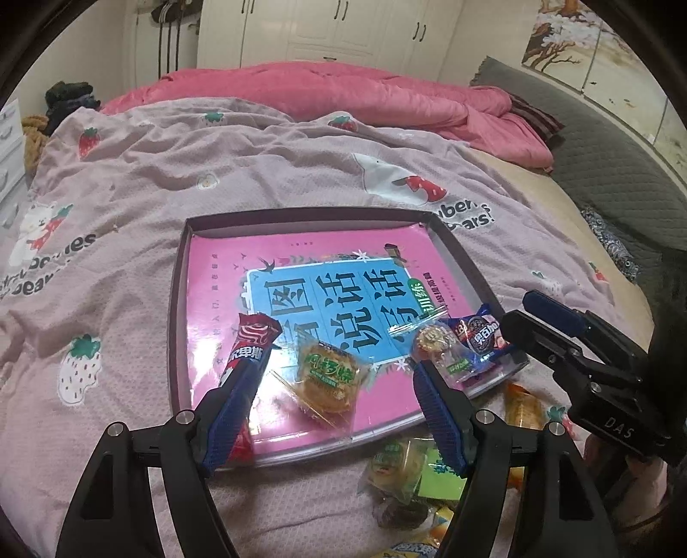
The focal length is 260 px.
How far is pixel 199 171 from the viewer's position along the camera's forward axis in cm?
30.3

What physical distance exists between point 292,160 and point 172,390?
1.147 feet

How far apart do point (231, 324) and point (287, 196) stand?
0.615 feet

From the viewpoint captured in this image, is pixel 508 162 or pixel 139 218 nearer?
pixel 139 218

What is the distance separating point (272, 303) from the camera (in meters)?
0.225

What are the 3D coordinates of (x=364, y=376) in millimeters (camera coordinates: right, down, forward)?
(21, 64, 201)

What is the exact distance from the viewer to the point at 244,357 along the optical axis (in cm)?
16.0

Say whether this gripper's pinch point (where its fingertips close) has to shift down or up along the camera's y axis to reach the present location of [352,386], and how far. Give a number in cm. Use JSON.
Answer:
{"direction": "down", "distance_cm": 2.7}

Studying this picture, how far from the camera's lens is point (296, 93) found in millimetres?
484

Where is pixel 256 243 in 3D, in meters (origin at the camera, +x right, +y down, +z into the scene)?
(-0.085, -0.053, 0.261)

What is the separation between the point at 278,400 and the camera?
6.92 inches

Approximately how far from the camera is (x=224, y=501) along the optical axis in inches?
4.81

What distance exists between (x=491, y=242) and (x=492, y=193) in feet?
0.615

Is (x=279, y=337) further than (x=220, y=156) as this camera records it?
No

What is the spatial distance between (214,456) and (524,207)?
0.620m

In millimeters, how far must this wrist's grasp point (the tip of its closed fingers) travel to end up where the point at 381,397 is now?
84

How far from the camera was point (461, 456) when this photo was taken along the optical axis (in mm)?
61

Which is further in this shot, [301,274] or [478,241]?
[478,241]

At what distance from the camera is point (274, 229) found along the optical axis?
0.891 feet

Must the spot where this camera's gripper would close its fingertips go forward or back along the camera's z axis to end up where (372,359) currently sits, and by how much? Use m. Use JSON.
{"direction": "forward", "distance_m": 0.081}

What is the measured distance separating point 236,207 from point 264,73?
56.0 centimetres

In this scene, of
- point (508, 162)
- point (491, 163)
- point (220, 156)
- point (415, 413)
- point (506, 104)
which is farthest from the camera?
point (506, 104)

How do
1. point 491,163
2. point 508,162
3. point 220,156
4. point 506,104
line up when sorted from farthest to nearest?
1. point 506,104
2. point 508,162
3. point 491,163
4. point 220,156

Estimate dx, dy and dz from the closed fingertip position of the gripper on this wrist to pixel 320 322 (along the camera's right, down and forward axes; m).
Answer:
(-0.015, -0.010, 0.092)

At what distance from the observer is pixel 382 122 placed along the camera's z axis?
60.6 cm

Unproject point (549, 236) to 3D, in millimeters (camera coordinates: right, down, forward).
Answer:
(437, -119, 410)

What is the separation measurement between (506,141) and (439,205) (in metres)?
0.885
